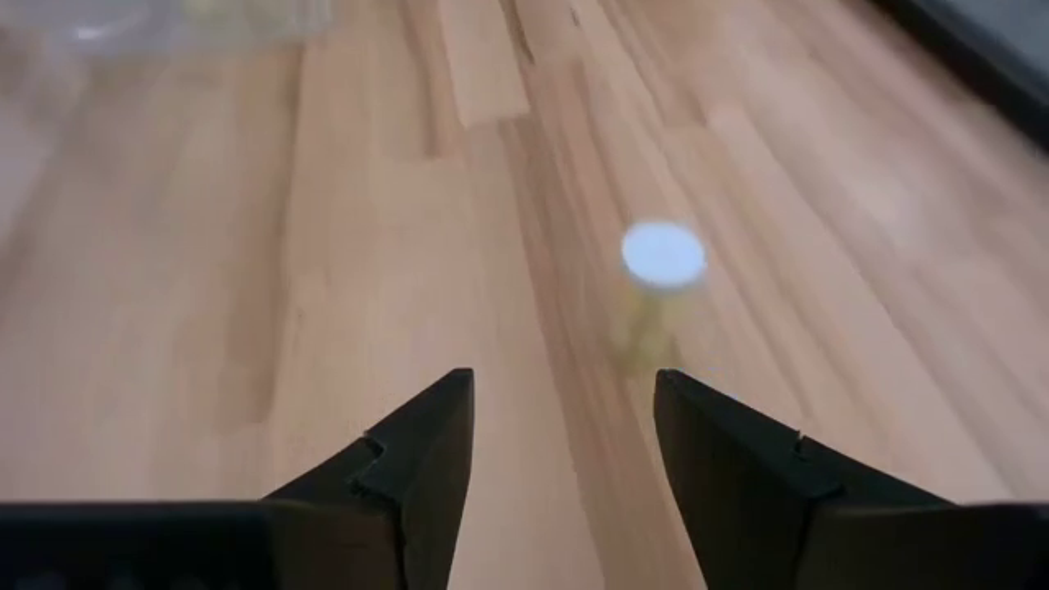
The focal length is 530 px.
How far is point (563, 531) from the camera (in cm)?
17.7
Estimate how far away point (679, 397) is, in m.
0.092
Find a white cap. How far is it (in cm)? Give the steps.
Position in the image: (664, 254)
Edges: (623, 256), (705, 256)
Size in the image = 705 − 623 = 82 px
Physical size ≈ 2.5 cm
Depth = focal length × physical size ÷ size in the image = 530 × 2.5 ÷ 82 = 16.2 cm
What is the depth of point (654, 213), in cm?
25.8
